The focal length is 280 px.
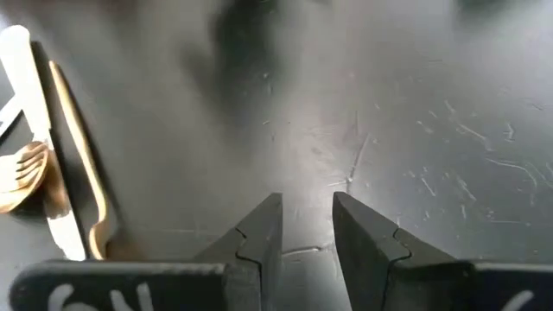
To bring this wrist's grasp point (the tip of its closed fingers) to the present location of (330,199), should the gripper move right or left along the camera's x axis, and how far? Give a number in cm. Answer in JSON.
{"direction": "right", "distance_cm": 2.0}

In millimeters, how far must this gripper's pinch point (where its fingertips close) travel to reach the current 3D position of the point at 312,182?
72

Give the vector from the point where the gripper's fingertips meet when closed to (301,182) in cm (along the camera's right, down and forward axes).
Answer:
(0.2, -0.2, 7.2)

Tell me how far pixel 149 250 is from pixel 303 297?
3.71 inches

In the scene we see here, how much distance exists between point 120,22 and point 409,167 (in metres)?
0.270

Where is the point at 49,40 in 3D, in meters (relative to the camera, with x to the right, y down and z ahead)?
(-0.203, -0.103, 0.243)

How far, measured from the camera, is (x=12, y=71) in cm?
22.7

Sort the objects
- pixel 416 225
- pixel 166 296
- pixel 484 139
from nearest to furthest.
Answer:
pixel 166 296 → pixel 416 225 → pixel 484 139

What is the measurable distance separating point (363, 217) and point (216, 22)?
0.749 ft

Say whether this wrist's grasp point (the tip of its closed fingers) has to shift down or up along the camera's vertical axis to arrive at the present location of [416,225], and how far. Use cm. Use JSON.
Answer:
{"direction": "down", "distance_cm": 2.2}

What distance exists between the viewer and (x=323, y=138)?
19.4 centimetres

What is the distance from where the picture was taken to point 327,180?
18.1cm

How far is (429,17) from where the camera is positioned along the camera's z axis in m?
0.240

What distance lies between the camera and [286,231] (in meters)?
0.168

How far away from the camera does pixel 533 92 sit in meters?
0.205

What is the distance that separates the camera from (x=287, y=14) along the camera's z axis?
24.7cm

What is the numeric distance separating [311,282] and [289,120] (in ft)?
0.351

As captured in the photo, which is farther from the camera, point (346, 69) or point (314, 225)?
point (346, 69)

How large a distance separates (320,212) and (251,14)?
0.608ft

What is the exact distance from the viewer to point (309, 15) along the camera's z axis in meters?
0.246

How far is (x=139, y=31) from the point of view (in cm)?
24.4

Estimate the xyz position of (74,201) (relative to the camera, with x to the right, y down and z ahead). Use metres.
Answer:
(-0.134, 0.029, 0.180)

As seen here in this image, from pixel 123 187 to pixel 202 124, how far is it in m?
0.067

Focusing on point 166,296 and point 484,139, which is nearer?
point 166,296

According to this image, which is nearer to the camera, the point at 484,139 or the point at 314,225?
the point at 314,225

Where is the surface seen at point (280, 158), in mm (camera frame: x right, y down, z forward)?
(-1, 1, 189)

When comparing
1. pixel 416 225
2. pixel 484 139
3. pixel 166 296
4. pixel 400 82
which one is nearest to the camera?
pixel 166 296
